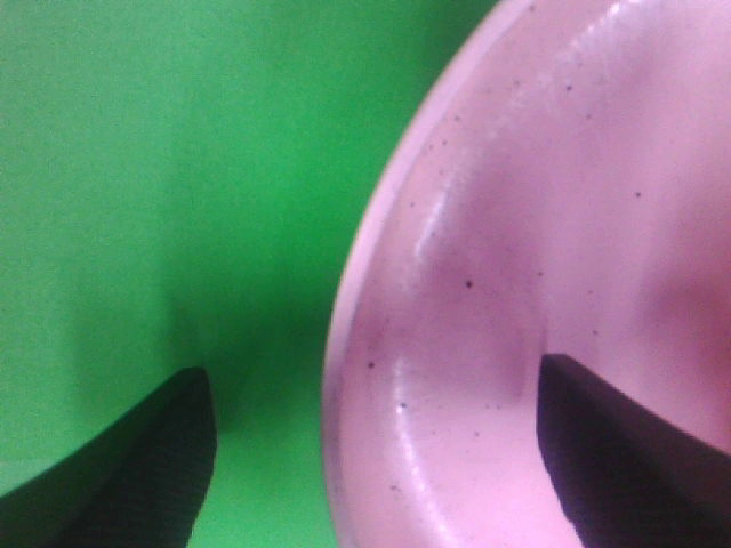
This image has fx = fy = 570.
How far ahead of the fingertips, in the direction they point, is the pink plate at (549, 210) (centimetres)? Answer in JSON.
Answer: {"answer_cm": 0.7}
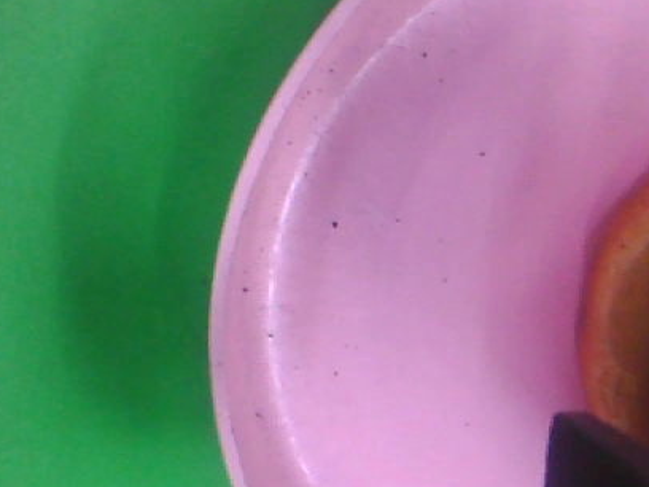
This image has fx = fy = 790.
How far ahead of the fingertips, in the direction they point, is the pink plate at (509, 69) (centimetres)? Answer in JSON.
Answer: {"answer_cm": 8.1}
